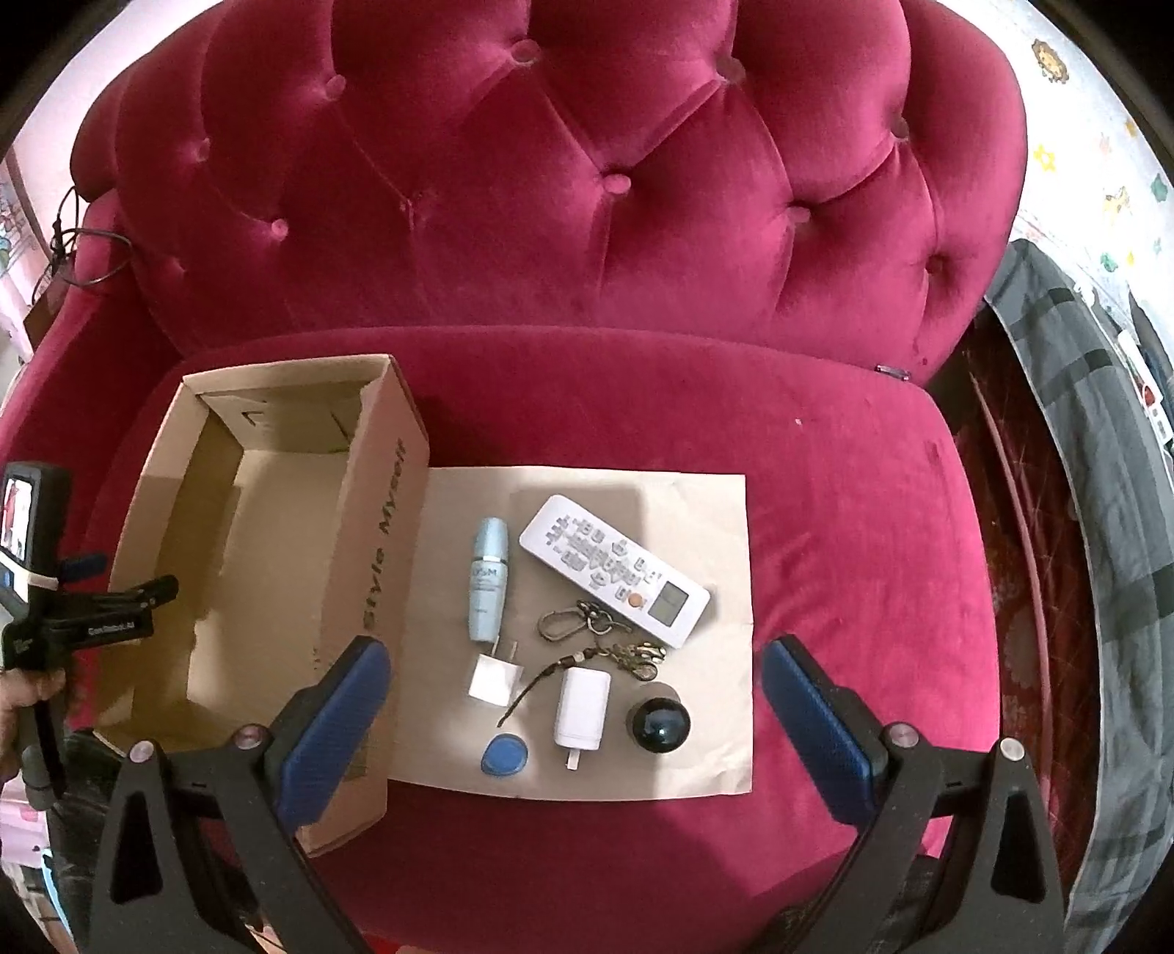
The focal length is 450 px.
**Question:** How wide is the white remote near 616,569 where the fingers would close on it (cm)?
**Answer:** 4.5 cm.

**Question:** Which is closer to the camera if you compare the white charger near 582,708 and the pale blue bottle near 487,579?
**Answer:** The white charger.

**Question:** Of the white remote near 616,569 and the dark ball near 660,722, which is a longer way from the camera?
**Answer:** The white remote.

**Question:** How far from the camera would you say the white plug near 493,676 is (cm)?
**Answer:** 26.2 cm.

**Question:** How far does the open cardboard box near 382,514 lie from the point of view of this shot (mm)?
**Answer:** 259 mm.

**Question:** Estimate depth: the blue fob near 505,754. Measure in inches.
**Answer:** 10.1 in.

